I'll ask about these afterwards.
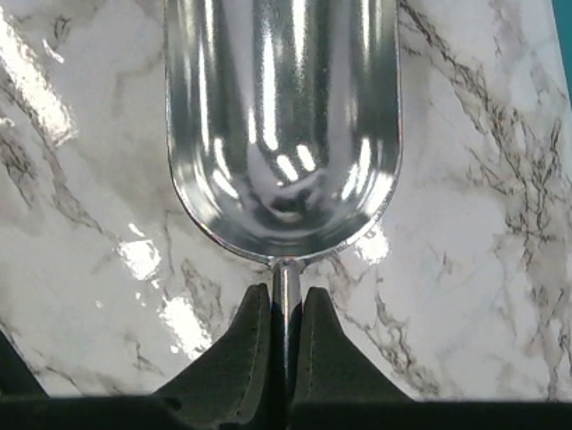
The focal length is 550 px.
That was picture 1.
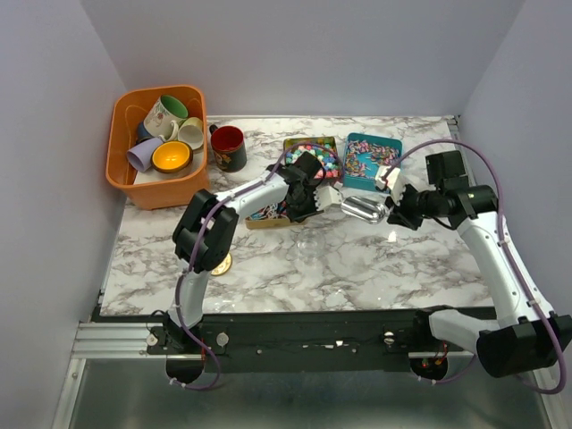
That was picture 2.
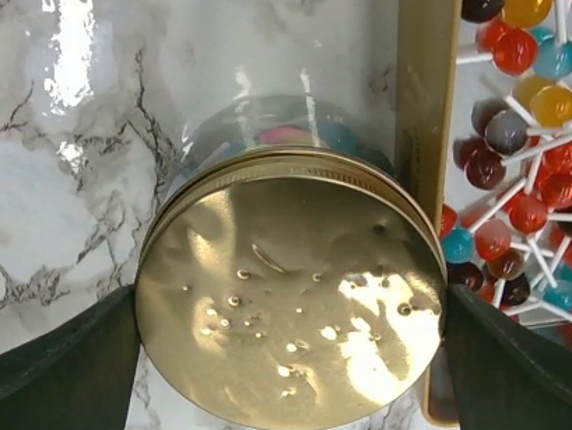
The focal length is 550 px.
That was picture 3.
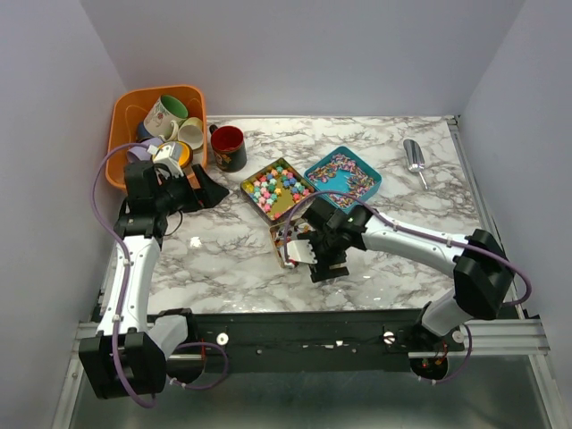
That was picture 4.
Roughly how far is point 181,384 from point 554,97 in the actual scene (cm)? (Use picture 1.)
33.0 centimeters.

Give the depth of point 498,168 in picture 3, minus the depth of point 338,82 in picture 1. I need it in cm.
6.6 centimeters.

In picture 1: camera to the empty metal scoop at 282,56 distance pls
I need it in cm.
11.9 centimeters.

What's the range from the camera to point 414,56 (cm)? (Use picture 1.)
32.8 centimeters.

